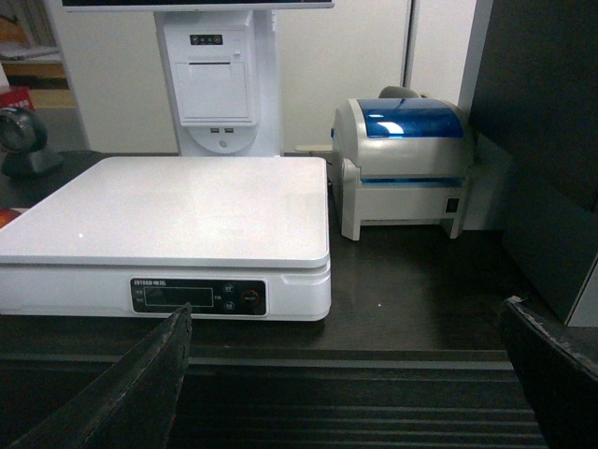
What's the straight distance from the point at <197, 20> over to the point at <294, 340>, in centimetres?
=> approx 45.9 cm
Of the point at <358, 360> and the point at <392, 139>, which one is farther from the camera?
=> The more distant is the point at <392, 139>.
Please report the distance between the lens and the point at <509, 88>. [centimetres]
=> 39.1 cm.
Is the point at <104, 293> more than 20 cm from where the picture was taken? True or false?
=> true
What depth would a depth sensor at the camera report for the point at <69, 201>, in centimetres?
=> Somewhere near 45.9 cm.
Which is nearer to us in this shot, the point at <197, 20> or the point at <294, 340>?
=> The point at <294, 340>, I think.
What is the Euclidean distance between the point at <69, 201> and the point at <358, 360>, in centimetres?
=> About 38.9 cm.
